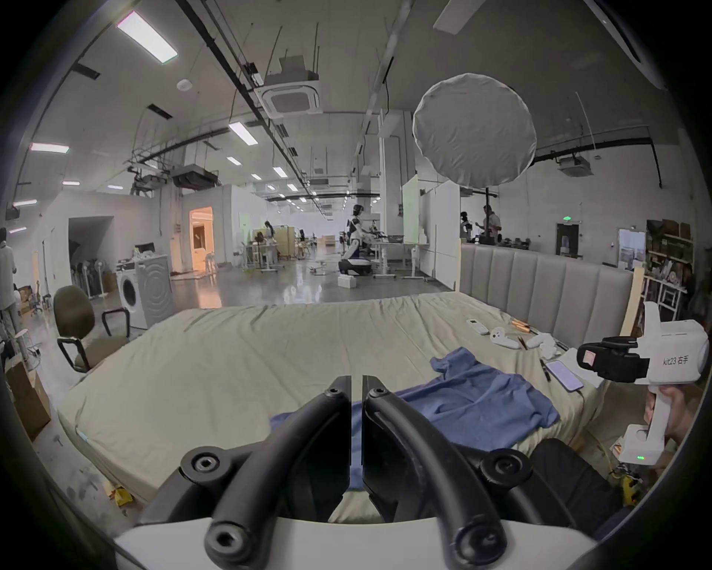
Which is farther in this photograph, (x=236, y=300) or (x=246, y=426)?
(x=236, y=300)

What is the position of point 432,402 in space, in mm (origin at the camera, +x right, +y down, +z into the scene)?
(187, 287, 448)

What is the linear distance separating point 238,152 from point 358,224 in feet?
18.672

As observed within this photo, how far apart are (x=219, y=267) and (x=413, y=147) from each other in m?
7.434

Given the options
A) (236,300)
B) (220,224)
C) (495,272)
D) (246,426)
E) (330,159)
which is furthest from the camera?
(330,159)

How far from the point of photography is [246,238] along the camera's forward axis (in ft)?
22.087

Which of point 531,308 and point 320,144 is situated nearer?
point 531,308

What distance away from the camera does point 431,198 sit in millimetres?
3681

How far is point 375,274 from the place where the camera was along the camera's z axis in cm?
444.6

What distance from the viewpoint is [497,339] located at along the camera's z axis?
2.290ft

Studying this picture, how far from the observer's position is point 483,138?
0.963 m

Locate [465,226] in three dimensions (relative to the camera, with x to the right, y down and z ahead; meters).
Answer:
(2.796, -1.513, 4.824)

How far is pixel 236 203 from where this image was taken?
619.1cm

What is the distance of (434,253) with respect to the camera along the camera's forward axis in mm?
3814

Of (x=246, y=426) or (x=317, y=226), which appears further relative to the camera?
(x=317, y=226)

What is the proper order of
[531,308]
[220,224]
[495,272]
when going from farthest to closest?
1. [220,224]
2. [495,272]
3. [531,308]

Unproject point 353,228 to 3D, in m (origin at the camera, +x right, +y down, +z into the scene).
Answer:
(-0.051, -1.218, 4.363)

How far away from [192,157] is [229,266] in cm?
414.7

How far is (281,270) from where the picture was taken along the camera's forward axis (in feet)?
18.531

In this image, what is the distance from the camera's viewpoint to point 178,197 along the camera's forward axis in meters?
5.333

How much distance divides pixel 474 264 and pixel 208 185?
8011mm

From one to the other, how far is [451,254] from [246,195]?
711.1cm

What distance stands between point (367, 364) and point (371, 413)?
60.4 centimetres
